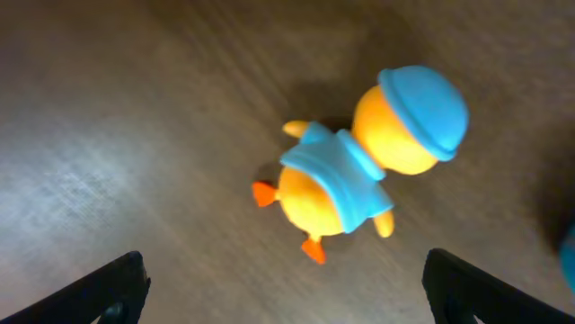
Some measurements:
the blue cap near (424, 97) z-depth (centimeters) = 13
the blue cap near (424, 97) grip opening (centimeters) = 4
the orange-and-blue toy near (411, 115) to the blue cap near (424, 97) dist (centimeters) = 1
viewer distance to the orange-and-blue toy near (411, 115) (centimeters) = 13
